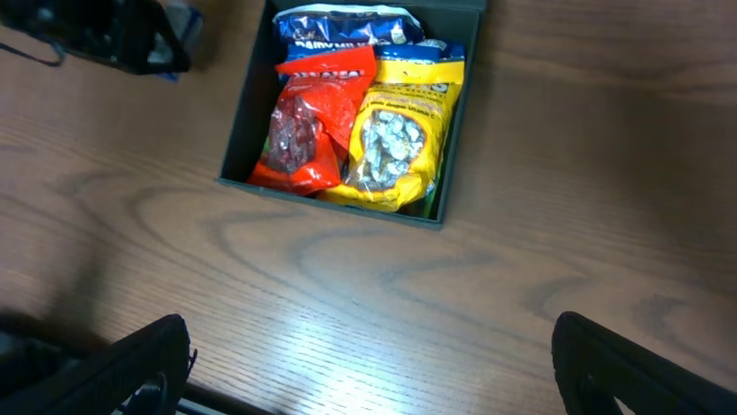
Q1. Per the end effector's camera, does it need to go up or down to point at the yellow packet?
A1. Up.

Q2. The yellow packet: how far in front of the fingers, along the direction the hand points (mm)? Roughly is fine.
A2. 253 mm.

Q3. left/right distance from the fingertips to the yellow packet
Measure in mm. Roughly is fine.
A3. 33 mm right.

